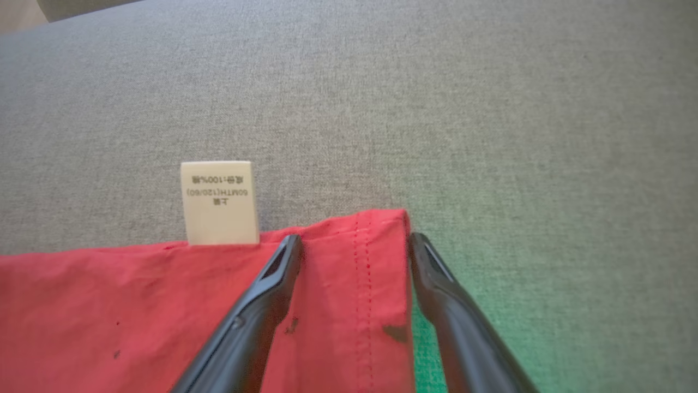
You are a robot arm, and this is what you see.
With respect to the picture, does the red garment at pixel [112, 311] head down or up to reach the white care label at pixel [216, 180]?
=> up
Considering only width, is the white care label at pixel [216, 180] too wide to pass between fingers opened to 6cm? Write 1 for yes and 0 for no.
=> 0
Please say which way the red garment at pixel [112, 311] must be moved horizontally for it to be centred in this photo.
=> right
Should the white care label at pixel [216, 180] be slid right or left to be centred horizontally, assuming the camera doesn't move?
=> right
